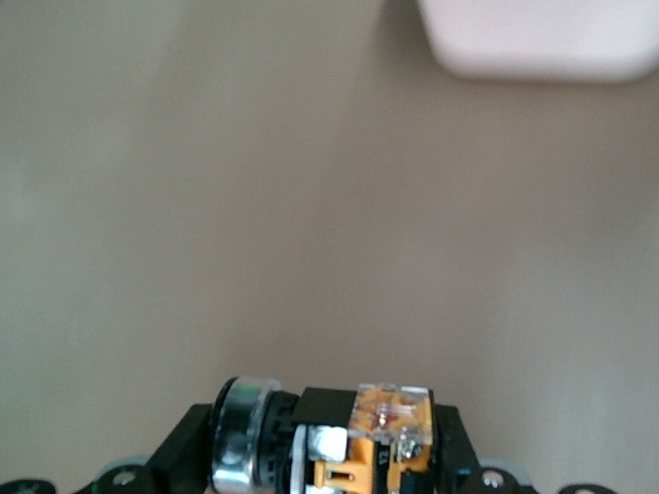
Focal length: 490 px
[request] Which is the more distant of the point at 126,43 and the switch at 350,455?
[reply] point at 126,43
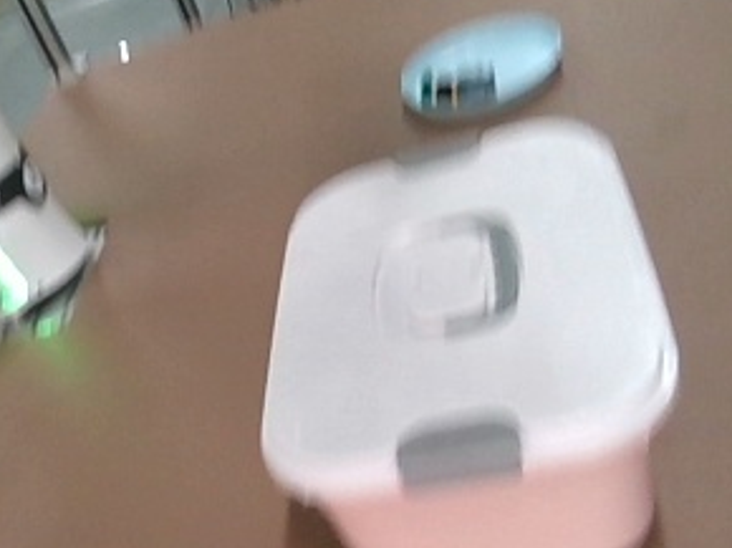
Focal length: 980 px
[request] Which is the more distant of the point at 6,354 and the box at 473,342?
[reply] point at 6,354
